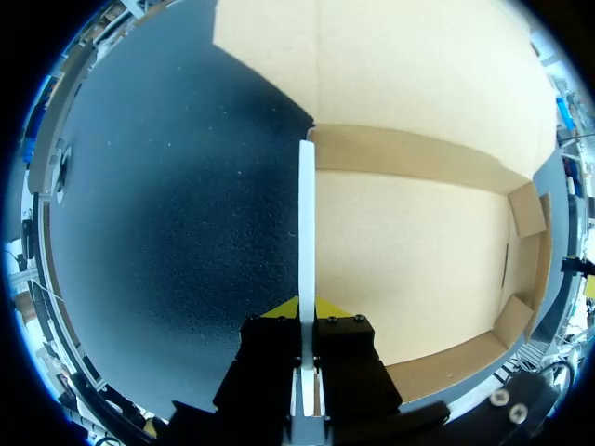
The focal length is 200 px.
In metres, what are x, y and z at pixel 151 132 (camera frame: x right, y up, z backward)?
(-0.123, 0.077, -0.104)

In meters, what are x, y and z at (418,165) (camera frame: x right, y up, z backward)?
(0.067, 0.038, -0.099)

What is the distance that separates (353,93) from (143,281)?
206 mm

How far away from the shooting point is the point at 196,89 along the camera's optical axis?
10.2 cm

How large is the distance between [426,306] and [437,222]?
2.35 inches

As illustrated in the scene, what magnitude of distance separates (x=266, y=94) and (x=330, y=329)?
13.7cm

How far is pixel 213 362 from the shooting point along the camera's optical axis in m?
0.115

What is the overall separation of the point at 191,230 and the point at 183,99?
0.102 meters

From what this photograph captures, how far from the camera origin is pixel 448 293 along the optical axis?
11.2cm

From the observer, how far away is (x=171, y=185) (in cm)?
10.7

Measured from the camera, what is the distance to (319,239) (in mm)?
111

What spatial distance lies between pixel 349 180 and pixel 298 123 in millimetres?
46

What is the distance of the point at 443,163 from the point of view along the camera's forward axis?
0.322 ft

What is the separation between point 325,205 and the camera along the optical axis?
0.359 feet

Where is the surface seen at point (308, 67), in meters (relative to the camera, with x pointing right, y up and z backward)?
(0.002, 0.115, -0.103)

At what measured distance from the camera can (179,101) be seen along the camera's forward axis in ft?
0.337

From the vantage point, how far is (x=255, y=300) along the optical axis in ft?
0.365

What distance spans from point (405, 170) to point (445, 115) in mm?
76
